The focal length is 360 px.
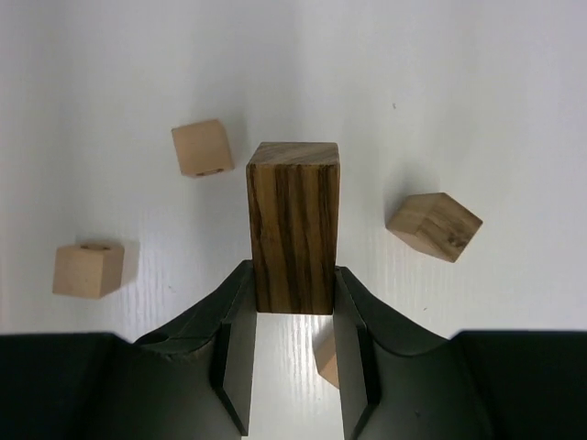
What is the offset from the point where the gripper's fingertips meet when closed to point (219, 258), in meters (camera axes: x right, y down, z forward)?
(-0.054, 0.003, 0.106)

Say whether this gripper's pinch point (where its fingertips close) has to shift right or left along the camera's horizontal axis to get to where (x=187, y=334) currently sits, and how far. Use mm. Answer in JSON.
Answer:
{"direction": "left", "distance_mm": 22}

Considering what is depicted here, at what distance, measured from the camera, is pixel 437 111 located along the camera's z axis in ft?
0.842

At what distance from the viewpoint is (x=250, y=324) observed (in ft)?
0.398

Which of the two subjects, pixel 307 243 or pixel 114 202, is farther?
pixel 114 202

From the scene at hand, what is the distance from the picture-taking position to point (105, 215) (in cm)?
25.0

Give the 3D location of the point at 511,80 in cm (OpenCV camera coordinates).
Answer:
(15.3, -10.4, 25.8)

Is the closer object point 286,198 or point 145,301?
point 286,198

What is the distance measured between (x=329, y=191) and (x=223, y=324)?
0.052 metres

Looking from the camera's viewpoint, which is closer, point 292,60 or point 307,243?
point 307,243

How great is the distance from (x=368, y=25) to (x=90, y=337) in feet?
0.891

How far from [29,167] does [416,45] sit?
28.3 cm

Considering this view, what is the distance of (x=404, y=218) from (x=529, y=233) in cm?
10.7

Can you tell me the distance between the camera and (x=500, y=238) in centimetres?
26.4

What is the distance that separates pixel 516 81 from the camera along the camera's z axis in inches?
10.16

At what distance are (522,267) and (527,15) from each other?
18.2 cm

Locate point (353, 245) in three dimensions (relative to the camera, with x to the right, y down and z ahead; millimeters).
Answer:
(38, 15, 259)

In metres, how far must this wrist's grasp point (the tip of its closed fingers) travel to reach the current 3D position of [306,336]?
0.127

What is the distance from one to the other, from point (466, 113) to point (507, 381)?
26.5cm

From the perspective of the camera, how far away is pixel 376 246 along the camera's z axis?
0.260 metres

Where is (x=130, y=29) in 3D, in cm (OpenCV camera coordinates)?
(-11.6, -13.3, 24.4)

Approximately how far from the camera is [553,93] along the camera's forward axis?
26.0 cm

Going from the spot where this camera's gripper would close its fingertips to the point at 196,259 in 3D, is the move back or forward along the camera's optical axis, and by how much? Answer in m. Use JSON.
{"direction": "forward", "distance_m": 0.105}

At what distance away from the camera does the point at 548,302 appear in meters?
0.268

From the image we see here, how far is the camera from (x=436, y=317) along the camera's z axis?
265 mm
